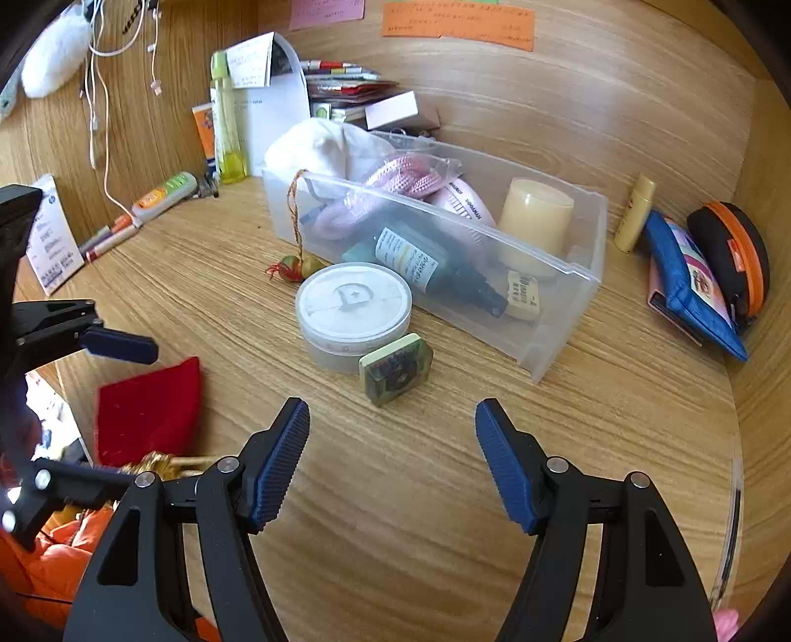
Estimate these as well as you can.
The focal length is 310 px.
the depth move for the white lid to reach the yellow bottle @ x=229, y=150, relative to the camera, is farther
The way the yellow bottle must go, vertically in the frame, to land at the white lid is down.
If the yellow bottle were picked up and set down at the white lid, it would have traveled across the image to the right.
